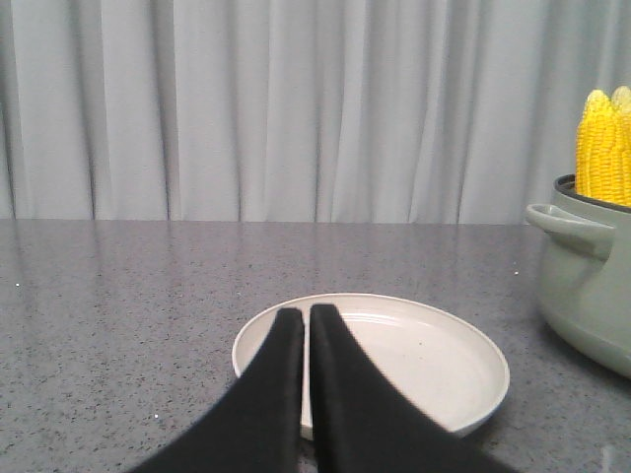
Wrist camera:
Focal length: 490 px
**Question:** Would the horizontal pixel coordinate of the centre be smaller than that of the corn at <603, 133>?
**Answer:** Yes

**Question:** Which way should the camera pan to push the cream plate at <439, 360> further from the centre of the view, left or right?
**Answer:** Left

